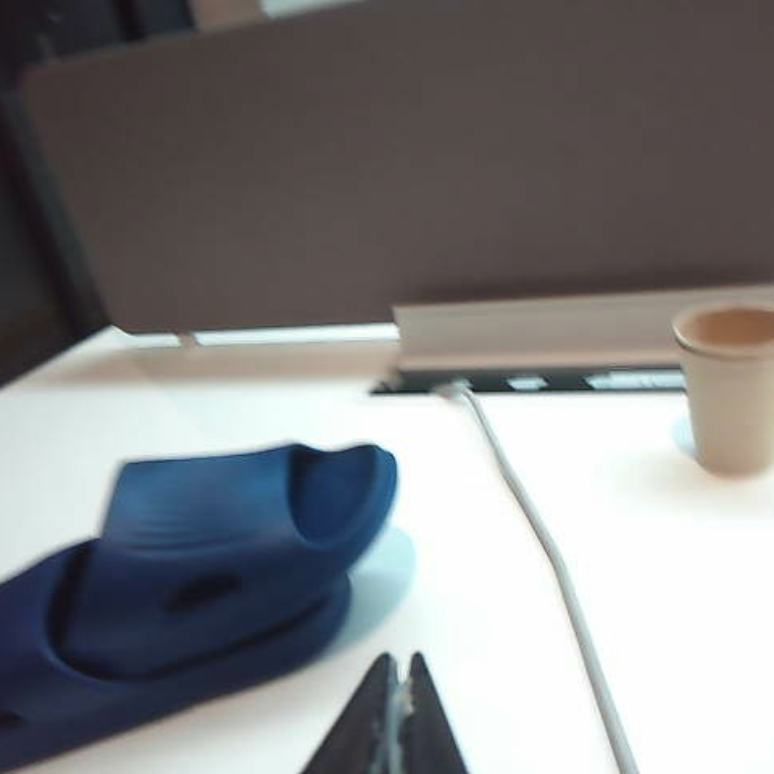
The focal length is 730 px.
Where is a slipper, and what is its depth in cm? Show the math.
Pixel: (212, 584)
Edges: (120, 475), (199, 698)
Span in pixels = sqrt((199 - 120)**2 + (698 - 475)**2) = 237 px
Physical span ~ 12.4 cm
Depth = focal length * physical span / span in pixels = 730 * 12.4 / 237 = 38.2 cm
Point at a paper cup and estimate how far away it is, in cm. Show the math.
Pixel: (742, 442)
Edges: (734, 305), (734, 473)
Span in pixels = 473 - 305 = 168 px
Physical span ~ 11.3 cm
Depth = focal length * physical span / span in pixels = 730 * 11.3 / 168 = 49.1 cm
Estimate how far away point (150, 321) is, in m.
0.921
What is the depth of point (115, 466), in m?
0.665
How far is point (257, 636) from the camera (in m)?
0.381
